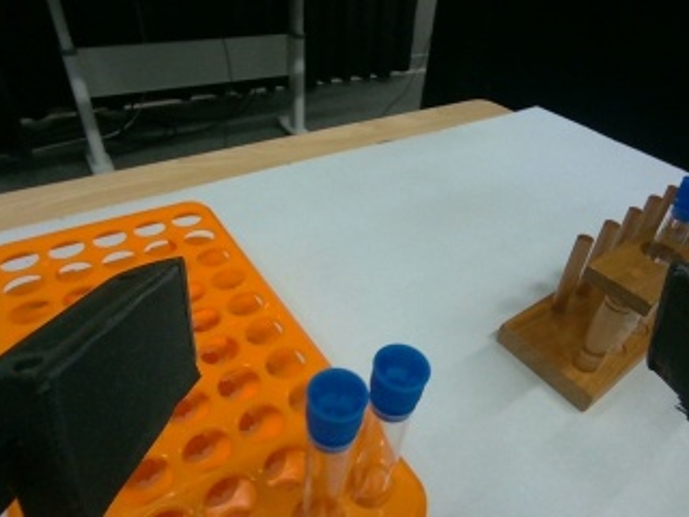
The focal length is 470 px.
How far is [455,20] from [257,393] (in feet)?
4.899

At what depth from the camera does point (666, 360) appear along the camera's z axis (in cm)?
7.7

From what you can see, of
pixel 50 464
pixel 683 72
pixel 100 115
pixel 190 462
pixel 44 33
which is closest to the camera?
pixel 50 464

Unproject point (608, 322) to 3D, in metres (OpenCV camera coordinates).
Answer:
(0.142, 0.034, 0.241)

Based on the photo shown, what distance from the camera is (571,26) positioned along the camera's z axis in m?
1.070

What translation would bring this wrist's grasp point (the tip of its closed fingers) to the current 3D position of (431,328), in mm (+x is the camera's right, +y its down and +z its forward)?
(40, 38, 192)

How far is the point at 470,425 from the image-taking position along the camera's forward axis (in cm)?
24.9

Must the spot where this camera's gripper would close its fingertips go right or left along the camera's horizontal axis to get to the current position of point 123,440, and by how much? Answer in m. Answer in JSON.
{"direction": "left", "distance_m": 0.049}

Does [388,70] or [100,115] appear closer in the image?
[100,115]

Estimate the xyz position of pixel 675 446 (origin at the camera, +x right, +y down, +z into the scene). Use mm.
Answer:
(182, 104, 242)

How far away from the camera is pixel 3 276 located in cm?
25.2

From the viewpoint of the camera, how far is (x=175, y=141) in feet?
6.166

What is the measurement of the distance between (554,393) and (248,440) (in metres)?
0.181

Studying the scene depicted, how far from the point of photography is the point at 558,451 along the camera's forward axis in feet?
0.783

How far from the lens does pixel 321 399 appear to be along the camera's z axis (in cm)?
12.1

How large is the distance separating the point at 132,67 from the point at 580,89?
135.7 cm

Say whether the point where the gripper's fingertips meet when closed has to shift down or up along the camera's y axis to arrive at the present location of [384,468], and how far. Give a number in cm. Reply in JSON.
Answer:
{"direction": "down", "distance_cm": 6.2}

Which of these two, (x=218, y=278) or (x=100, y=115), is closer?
(x=218, y=278)

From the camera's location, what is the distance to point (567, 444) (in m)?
0.242

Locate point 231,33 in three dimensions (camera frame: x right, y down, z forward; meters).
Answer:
(-0.478, -0.961, 2.029)

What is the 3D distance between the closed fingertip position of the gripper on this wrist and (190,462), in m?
0.126

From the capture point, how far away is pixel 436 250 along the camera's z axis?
37.3 cm

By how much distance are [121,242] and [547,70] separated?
1196mm

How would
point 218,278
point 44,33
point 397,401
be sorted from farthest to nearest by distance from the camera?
point 44,33 > point 218,278 > point 397,401

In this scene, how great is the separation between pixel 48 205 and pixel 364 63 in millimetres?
2369

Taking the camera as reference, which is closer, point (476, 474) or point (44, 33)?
point (476, 474)

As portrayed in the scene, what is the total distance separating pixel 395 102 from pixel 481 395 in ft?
7.467
